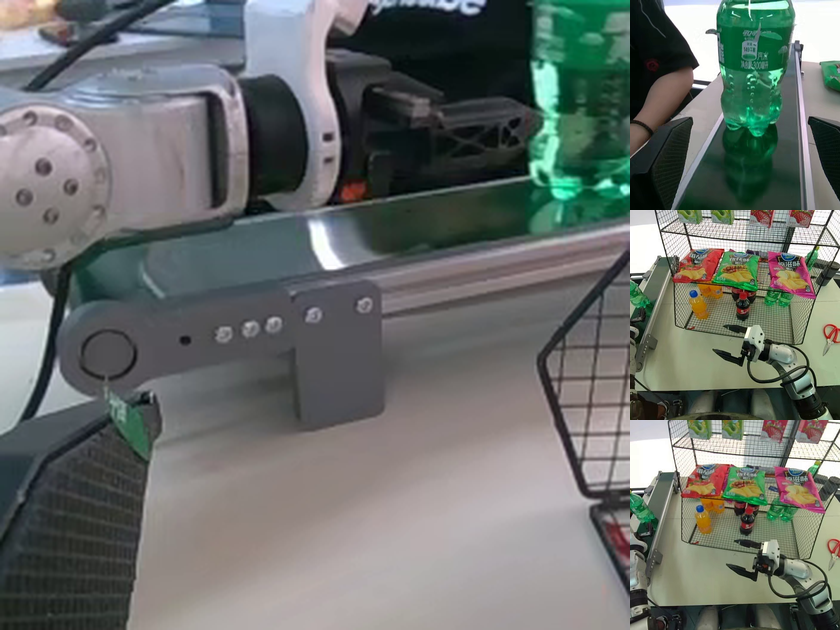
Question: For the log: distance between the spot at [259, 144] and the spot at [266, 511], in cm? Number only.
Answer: 14.8

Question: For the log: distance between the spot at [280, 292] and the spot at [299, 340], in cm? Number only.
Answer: 2.5

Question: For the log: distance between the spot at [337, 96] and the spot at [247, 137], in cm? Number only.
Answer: 4.4

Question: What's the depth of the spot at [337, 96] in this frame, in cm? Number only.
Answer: 38.6

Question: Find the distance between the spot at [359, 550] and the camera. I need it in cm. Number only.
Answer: 36.1

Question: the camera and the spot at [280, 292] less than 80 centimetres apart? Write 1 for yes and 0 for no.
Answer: 1

